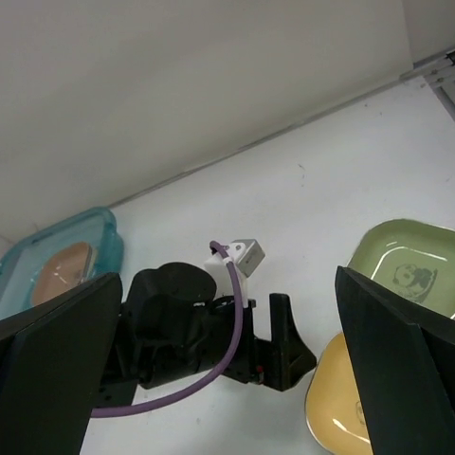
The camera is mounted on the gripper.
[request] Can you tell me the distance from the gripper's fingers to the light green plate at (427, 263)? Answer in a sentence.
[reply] It's 41.2 cm.
